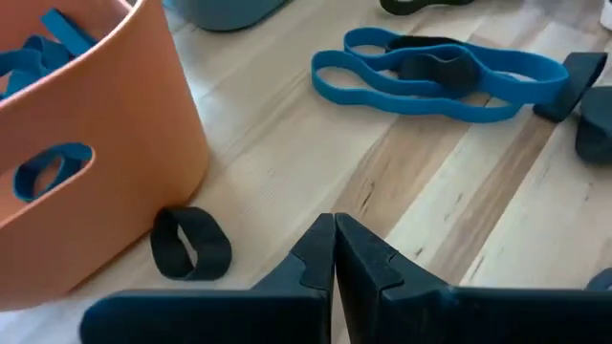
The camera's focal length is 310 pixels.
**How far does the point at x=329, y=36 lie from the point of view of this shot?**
10.6 inches from the camera.

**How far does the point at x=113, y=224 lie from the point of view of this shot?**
6.2 inches from the camera.

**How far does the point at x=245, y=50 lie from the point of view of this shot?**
10.7 inches from the camera.

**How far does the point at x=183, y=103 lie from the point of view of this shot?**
6.3 inches from the camera.

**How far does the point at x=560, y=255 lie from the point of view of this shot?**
6.5 inches from the camera.

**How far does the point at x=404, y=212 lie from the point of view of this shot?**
7.2 inches from the camera.

